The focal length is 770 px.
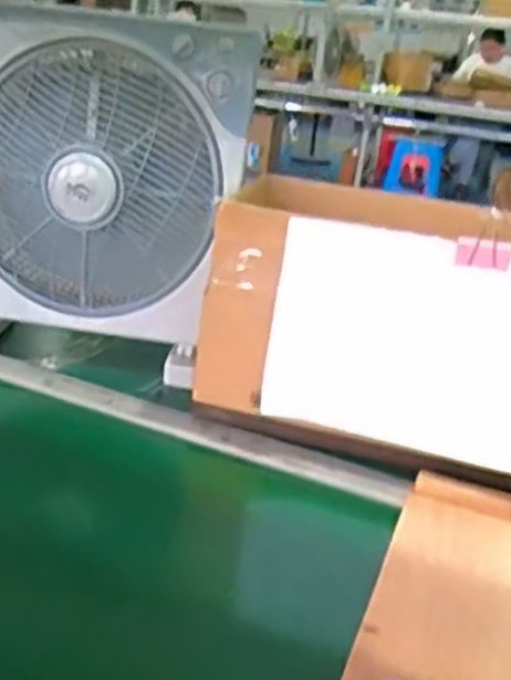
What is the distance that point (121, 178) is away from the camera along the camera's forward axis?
0.91 meters

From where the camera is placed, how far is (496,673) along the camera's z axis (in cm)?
59.1

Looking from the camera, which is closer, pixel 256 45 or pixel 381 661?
pixel 381 661

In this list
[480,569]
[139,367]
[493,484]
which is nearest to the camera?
[480,569]

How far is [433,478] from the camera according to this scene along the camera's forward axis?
0.82 m

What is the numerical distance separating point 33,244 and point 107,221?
0.11 metres

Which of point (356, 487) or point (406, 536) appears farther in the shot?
point (356, 487)

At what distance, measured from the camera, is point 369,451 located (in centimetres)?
84.5

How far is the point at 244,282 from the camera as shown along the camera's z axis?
2.813 feet

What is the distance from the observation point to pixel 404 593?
0.65m

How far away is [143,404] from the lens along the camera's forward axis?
91.5cm

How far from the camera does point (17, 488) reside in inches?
41.55

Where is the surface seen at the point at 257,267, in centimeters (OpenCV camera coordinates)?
(0.1, -8.0, 84.7)

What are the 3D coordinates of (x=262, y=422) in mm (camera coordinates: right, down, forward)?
(7, 93, 864)

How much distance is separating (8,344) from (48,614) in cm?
41.1

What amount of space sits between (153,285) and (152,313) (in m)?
0.04

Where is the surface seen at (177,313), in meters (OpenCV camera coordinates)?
(-0.104, -0.035, 1.003)

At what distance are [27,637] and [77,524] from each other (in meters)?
0.20

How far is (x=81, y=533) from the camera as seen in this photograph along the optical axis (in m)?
1.08

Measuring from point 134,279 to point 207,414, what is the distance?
222mm

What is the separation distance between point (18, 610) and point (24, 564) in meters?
0.08

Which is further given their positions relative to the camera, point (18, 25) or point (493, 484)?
point (18, 25)

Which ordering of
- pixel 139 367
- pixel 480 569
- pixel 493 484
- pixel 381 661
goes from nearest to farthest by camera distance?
pixel 381 661 < pixel 480 569 < pixel 493 484 < pixel 139 367
